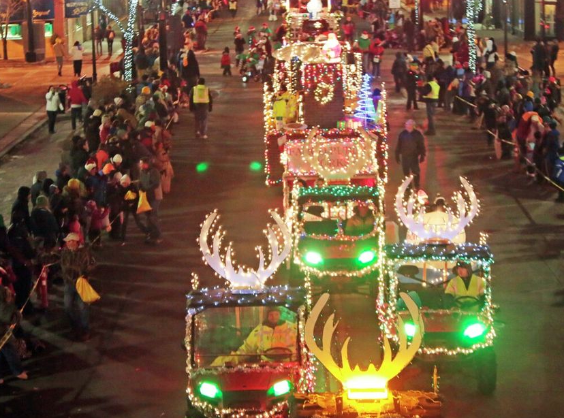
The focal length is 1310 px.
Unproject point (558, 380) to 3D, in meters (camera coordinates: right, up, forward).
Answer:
(3.16, -1.96, 14.83)

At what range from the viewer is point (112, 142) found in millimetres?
24544

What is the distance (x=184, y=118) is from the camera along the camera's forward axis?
3662cm

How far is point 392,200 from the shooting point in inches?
977

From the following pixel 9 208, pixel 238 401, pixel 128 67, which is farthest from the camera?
pixel 128 67

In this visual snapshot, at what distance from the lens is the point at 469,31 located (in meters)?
47.1

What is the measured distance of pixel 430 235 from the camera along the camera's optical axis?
17925 millimetres

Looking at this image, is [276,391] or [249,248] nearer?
[276,391]

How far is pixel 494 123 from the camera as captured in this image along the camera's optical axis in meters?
30.2

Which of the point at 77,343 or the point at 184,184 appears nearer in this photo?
the point at 77,343

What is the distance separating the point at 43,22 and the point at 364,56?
15.0 m

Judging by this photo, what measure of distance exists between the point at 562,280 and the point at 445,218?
7.07 ft

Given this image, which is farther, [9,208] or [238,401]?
[9,208]

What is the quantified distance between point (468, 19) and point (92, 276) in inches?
1280

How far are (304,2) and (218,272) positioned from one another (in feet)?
151

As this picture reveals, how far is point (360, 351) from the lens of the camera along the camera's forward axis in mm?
16161

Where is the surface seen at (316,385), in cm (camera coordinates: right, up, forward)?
(39, -202, 1494)

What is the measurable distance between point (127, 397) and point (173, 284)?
4951mm

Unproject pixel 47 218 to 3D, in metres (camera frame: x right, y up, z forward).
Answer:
(-3.44, -0.15, 19.30)

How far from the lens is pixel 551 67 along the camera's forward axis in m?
42.8

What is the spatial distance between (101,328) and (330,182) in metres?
5.80

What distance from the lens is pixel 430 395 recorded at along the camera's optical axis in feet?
35.6

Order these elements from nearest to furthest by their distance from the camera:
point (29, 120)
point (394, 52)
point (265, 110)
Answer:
1. point (265, 110)
2. point (29, 120)
3. point (394, 52)
